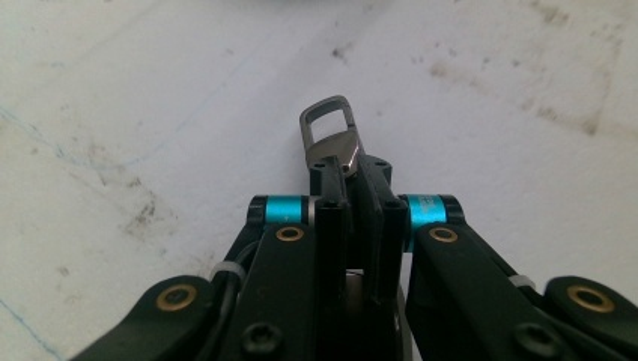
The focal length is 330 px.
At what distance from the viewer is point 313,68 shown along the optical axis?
0.552 ft

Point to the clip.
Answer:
[327,128]

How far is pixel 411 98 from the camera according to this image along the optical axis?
15.5 cm

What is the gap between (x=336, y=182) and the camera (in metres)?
0.09

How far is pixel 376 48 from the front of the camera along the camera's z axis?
17.2 cm

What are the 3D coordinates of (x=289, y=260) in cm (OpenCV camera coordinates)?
(-0.6, 1.6, 6.5)

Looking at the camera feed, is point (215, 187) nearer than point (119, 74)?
Yes

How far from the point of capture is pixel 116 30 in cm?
19.2

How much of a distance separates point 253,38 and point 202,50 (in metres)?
0.03

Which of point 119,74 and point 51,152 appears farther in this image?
point 119,74

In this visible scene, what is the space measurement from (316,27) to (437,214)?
0.14 metres

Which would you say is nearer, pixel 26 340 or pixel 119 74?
pixel 26 340

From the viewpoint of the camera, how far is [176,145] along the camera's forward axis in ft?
0.49

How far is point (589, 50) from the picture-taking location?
0.16 m

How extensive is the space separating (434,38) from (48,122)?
202 millimetres

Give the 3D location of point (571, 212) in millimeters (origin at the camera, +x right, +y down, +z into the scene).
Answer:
(97, 12, 124)

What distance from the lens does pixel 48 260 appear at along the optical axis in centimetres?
12.7

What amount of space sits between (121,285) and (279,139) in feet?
0.28
